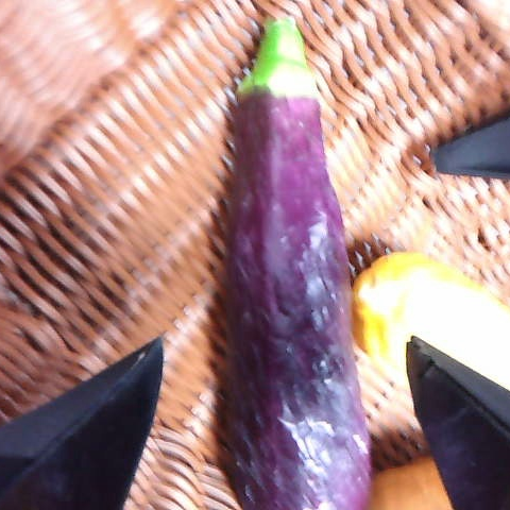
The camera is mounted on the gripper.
[INFO] fingertip aim correction toward the eggplant seen at (293, 319): right: 0.002 meters, up: 0.018 meters
